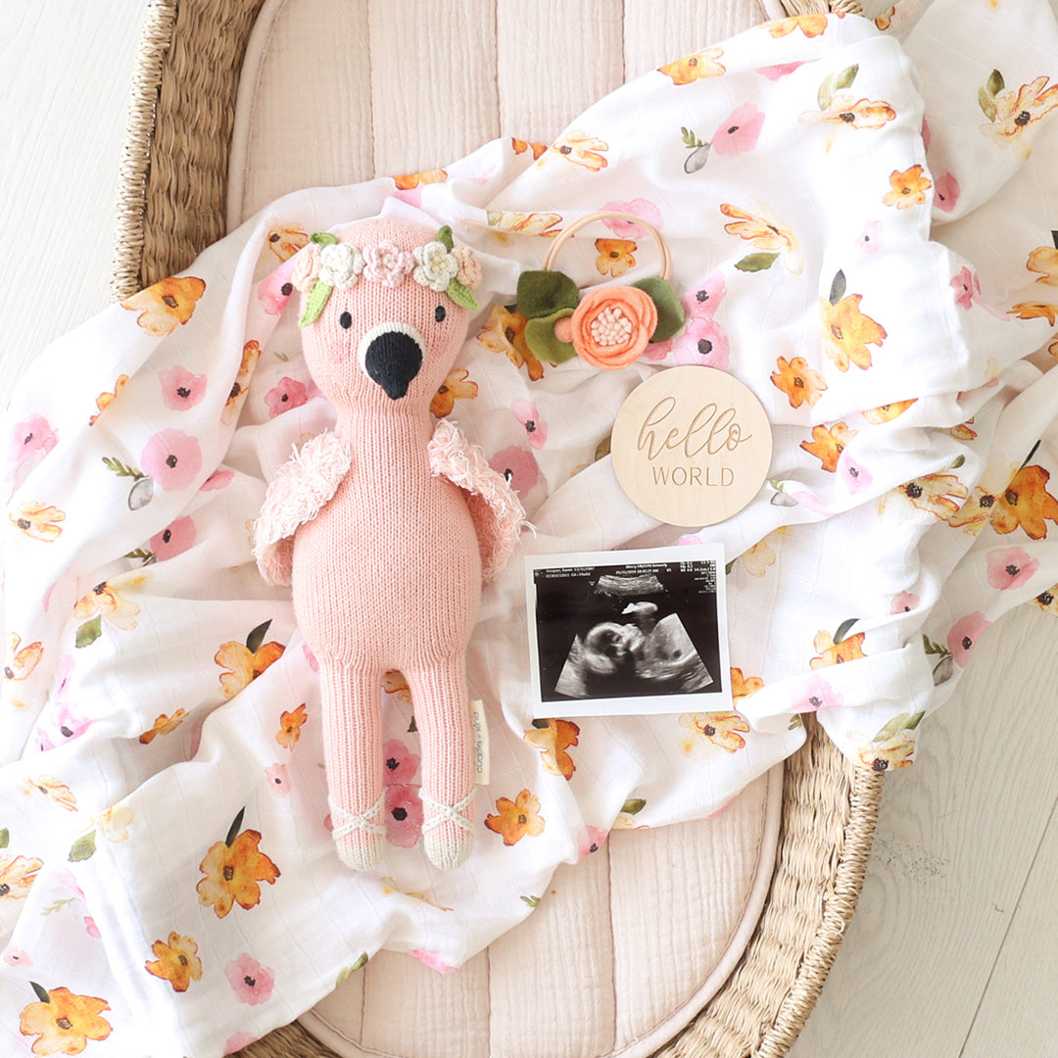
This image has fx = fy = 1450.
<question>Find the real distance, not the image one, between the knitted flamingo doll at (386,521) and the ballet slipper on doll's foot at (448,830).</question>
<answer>They're about 16.8 cm apart.</answer>
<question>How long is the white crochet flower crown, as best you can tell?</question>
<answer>It measures roughly 9.6 cm.</answer>
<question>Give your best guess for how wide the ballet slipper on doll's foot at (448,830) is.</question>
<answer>That'd be about 2.7 cm.</answer>
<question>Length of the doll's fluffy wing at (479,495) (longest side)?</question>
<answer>Roughly 7.9 cm.</answer>
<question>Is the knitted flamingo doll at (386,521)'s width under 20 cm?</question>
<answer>Yes</answer>
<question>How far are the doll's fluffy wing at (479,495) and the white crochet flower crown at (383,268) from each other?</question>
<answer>roughly 12.9 cm</answer>
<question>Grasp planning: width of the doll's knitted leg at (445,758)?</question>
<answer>Around 2.6 cm, I'd say.</answer>
